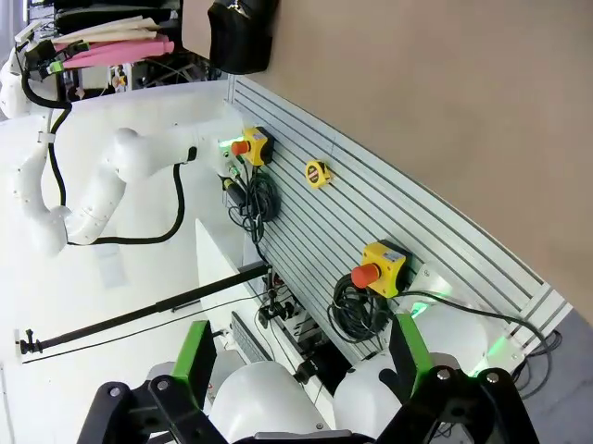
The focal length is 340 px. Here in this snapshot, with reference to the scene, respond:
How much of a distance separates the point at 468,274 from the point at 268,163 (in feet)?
2.002

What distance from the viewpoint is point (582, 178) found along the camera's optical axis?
0.688 feet

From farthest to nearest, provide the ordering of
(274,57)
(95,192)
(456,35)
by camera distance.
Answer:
(95,192) → (274,57) → (456,35)

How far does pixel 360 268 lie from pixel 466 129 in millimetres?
325

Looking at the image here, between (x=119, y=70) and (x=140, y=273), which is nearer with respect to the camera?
(x=140, y=273)

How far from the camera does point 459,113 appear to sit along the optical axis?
300 mm

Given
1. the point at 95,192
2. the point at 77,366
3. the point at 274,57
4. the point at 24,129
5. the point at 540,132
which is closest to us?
the point at 540,132

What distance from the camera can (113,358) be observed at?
2161mm

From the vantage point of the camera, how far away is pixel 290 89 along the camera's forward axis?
1.711 feet

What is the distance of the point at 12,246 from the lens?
1.524 meters

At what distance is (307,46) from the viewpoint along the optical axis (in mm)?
455

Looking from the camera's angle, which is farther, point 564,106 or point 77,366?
point 77,366

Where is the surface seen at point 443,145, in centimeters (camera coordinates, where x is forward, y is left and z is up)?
(32.8, -15.8, 8.9)

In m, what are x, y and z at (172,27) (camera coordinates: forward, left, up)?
(1.561, 0.696, 1.138)

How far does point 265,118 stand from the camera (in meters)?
0.873

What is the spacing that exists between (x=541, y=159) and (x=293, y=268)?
0.783 meters

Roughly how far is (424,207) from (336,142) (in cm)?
23.7

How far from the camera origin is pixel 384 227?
2.043 ft

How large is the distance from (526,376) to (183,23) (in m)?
1.969

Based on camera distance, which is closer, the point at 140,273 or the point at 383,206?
the point at 383,206

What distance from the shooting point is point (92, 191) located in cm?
79.9

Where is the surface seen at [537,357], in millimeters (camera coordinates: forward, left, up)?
(1157, -1095, -584)

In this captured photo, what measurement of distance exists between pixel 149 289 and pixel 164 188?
80.8 cm
